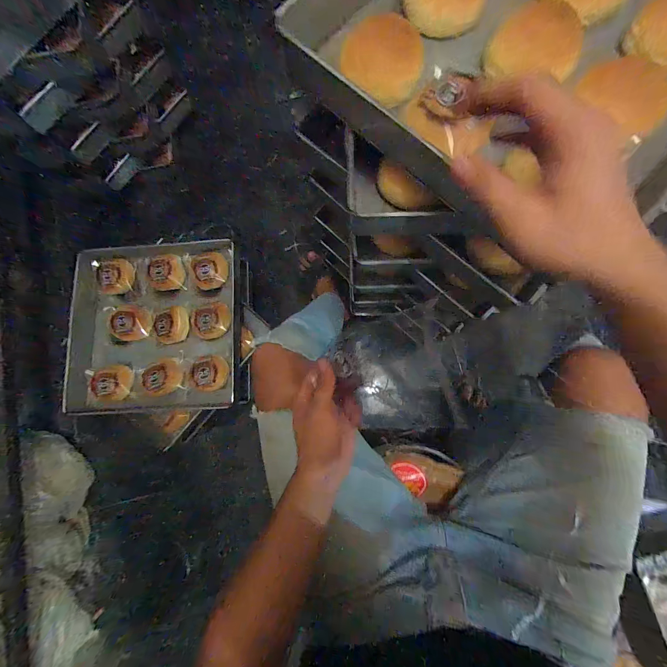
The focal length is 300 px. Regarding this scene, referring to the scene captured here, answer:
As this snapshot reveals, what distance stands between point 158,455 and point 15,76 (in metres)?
0.912

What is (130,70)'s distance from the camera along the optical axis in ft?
2.833

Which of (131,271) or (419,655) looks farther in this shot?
(131,271)

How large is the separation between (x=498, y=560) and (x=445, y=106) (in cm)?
54.2

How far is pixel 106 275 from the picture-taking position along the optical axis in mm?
804

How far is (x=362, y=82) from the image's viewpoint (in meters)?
0.347

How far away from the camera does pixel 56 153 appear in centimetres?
79.1

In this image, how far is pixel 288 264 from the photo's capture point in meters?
0.985

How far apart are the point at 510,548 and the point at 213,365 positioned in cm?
66.0

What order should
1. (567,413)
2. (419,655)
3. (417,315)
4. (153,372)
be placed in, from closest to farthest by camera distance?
(419,655), (567,413), (417,315), (153,372)

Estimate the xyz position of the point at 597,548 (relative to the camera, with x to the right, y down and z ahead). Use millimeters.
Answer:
(324, 263, 371)

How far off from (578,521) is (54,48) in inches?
53.74

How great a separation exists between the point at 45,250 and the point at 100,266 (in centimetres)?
12.9

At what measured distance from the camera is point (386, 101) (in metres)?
0.348

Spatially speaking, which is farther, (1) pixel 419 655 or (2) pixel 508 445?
(2) pixel 508 445

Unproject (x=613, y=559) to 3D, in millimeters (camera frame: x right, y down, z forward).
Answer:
(345, 279, 374)

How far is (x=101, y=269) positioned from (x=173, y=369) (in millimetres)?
350

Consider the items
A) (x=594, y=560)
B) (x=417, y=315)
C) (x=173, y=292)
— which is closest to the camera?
(x=594, y=560)

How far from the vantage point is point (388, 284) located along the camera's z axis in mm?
664

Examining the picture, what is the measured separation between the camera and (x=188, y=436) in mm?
818

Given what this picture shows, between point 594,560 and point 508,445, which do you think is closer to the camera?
point 594,560

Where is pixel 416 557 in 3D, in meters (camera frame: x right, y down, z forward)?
(0.112, 0.304, 0.411)

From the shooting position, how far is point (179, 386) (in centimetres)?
76.0
